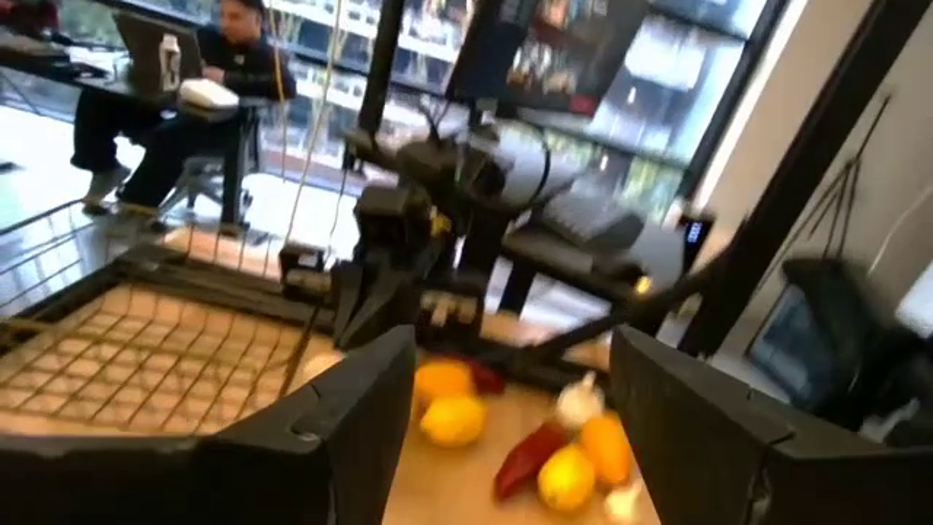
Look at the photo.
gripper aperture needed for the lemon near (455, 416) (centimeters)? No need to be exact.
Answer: 6 cm.
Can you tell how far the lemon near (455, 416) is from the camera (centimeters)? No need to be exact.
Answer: 46 cm.
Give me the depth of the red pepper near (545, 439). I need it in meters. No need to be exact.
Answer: 0.48 m.
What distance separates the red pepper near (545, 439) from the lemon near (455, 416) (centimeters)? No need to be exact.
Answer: 10 cm.
